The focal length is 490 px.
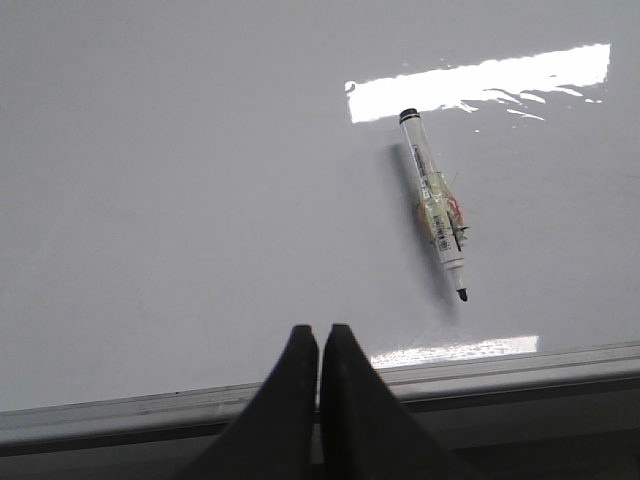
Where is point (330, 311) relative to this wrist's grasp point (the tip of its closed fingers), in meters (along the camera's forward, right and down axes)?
(0.212, 0.007, 0.028)

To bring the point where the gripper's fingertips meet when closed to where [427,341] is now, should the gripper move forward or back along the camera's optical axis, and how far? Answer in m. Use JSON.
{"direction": "forward", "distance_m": 0.206}

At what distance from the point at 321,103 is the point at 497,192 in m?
0.146

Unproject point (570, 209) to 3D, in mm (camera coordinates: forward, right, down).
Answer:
(349, 176, -7)

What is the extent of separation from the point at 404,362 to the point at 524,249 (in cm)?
11.4

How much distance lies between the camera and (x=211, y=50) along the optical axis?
0.397m

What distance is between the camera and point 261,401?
0.263 feet

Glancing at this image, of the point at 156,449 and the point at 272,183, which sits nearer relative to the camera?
the point at 156,449

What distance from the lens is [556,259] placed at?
338mm

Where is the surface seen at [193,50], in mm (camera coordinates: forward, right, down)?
(397, -102, -136)

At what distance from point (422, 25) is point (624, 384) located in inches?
11.66

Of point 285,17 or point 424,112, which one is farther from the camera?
point 285,17

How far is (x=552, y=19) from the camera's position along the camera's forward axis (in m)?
0.401

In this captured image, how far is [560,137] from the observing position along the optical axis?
36.8 cm

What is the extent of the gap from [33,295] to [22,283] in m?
0.012

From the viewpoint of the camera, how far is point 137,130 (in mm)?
374

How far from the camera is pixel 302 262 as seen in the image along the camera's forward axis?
1.114ft

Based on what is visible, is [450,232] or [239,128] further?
[239,128]

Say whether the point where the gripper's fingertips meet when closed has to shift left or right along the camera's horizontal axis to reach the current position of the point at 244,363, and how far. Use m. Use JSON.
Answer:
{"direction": "left", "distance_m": 0.049}

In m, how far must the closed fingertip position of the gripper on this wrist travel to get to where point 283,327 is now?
0.214

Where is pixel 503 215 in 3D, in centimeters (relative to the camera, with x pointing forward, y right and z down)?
(34.9, 12.9, -0.3)

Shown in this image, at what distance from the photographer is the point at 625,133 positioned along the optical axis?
36.7 cm

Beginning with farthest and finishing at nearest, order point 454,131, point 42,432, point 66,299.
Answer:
1. point 454,131
2. point 66,299
3. point 42,432

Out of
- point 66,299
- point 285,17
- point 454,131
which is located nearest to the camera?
point 66,299

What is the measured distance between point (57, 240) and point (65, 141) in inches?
3.04

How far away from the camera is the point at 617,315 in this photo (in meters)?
0.325

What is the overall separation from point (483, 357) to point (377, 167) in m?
0.148
